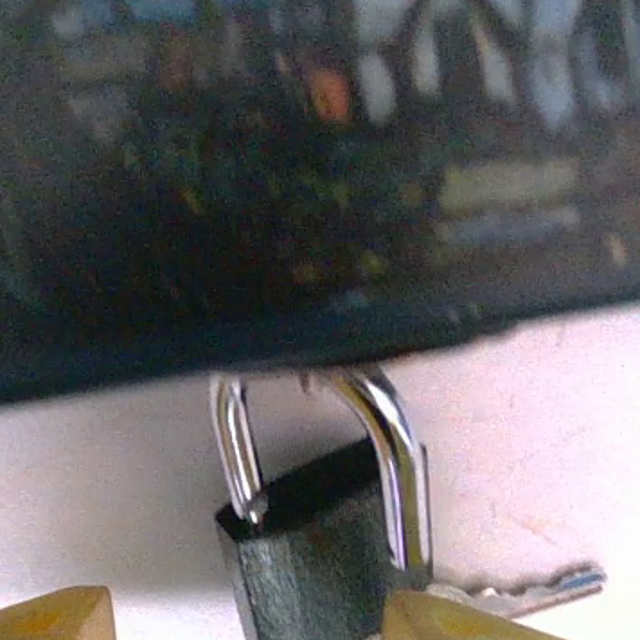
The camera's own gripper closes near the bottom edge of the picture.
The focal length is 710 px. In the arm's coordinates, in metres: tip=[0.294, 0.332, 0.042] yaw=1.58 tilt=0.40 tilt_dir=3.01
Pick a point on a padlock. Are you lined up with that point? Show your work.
Padlock: pixel (315, 565)
Where the gripper would land: (248, 592)
Offset right in the image ≈ 0.010 m
Offset up in the image ≈ 0.004 m
Image right, in the arm's axes = (cos(yaw), sin(yaw)) = (cos(1.58), sin(1.58)) = (-0.009, 1.000)
Image up, in the arm's axes = (-sin(yaw), cos(yaw)) = (-1.000, -0.009)
Move = offset right × image right + offset up × image up = 0.010 × (-0.009, 1.000) + 0.004 × (-1.000, -0.009) = (-0.004, 0.010) m
New position = tip + move = (0.294, 0.332) + (-0.004, 0.010) = (0.290, 0.342) m
Distance to move = √((-0.004)² + 0.010²) = 0.011 m
Lined up (within 0.02 m)? 0.011 < 0.02, so yes
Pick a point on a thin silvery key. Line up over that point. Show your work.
Thin silvery key: pixel (538, 586)
Where the gripper would land: (248, 592)
Offset right in the image ≈ 0.052 m
Offset up in the image ≈ -0.006 m
Image right, in the arm's axes = (cos(yaw), sin(yaw)) = (cos(1.58), sin(1.58)) = (-0.009, 1.000)
Image up, in the arm's axes = (-sin(yaw), cos(yaw)) = (-1.000, -0.009)
Move = offset right × image right + offset up × image up = 0.052 × (-0.009, 1.000) + (-0.006) × (-1.000, -0.009) = (0.006, 0.052) m
New position = tip + move = (0.294, 0.332) + (0.006, 0.052) = (0.300, 0.384) m
Distance to move = √(0.006² + 0.052²) = 0.052 m
Already lined up (within 0.02 m)? 0.052 ≥ 0.02, so no
